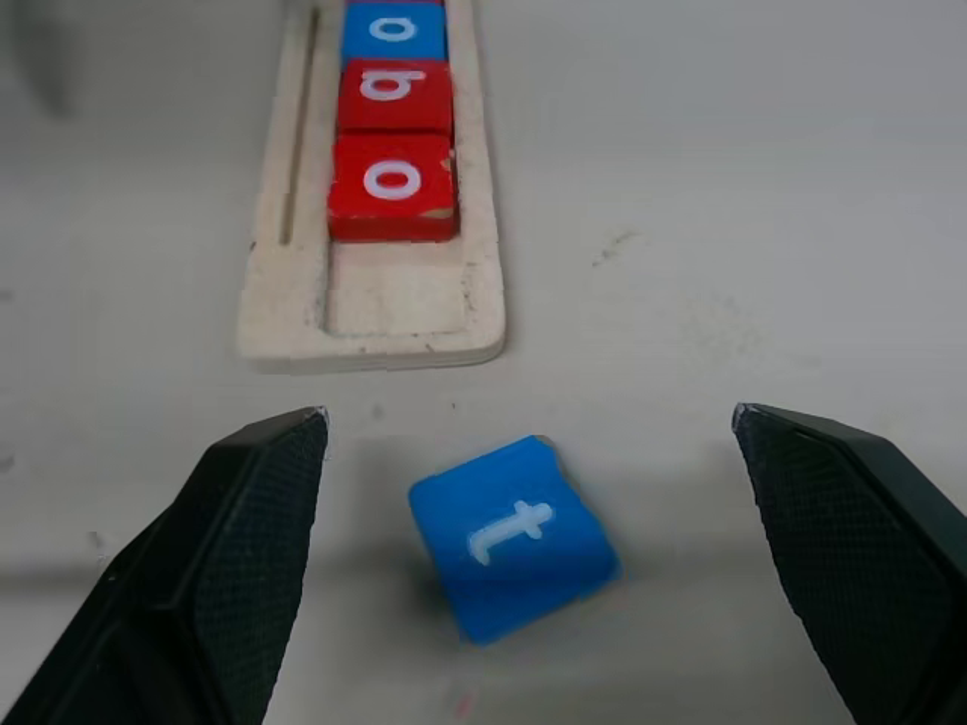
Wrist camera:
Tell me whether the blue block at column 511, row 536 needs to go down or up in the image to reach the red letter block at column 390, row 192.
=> up
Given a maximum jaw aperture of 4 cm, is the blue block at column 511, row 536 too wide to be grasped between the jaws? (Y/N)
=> N
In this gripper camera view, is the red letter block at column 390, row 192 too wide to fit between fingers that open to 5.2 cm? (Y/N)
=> N
